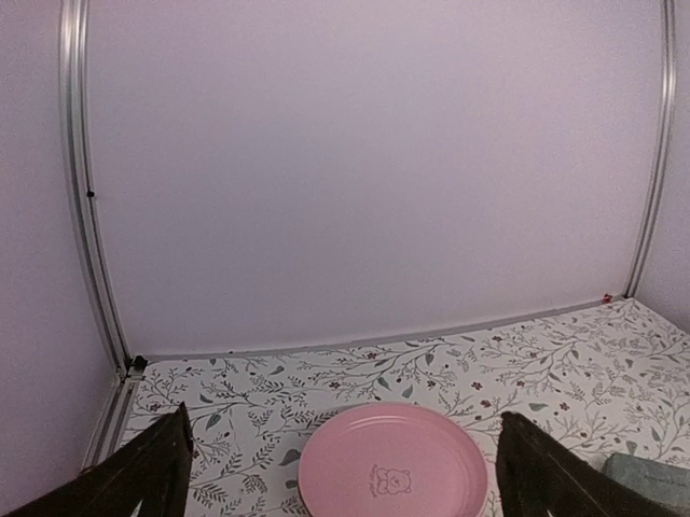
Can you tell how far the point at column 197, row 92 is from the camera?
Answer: Roughly 434 mm.
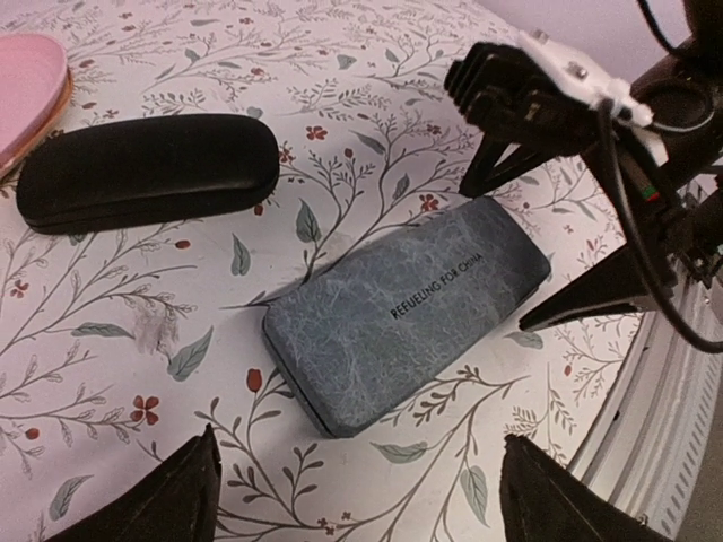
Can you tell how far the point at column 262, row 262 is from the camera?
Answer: Roughly 203 mm.
